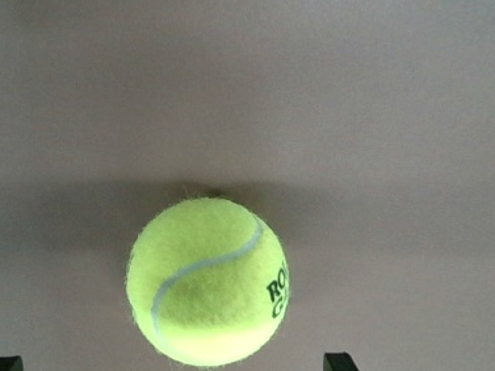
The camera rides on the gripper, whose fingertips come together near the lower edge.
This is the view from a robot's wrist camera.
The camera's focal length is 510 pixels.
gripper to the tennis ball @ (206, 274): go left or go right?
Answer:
right
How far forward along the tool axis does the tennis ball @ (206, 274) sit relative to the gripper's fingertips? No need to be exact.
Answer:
1 inch
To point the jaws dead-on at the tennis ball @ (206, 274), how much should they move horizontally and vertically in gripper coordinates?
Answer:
1.1 cm to the right, 2.2 cm up
